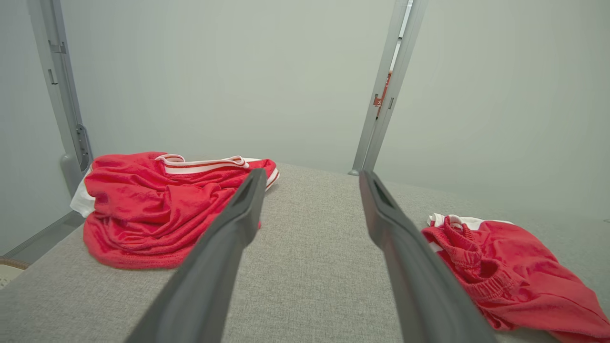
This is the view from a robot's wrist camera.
i need the depth for pixel (529, 54)
1. 24.2 inches
2. 15.4 inches
-> 1
How far from the camera would you say pixel (478, 107) is?
1. 27.0 inches
2. 50.6 inches
3. 177.1 inches
4. 94.6 inches
-> 1
What's the range from the camera to pixel (111, 150)?
1. 6.6 inches
2. 32.9 inches
3. 19.3 inches
4. 11.3 inches
-> 2
Tell me whether pixel (444, 71) is closer to the camera than pixel (274, 302).
1. No
2. Yes
-> 1
Depth of pixel (285, 246) from the viewer?
1. 10.9 inches
2. 19.2 inches
-> 1
Camera-to-pixel (103, 286) range?
1. 8.2 inches
2. 4.0 inches
-> 1
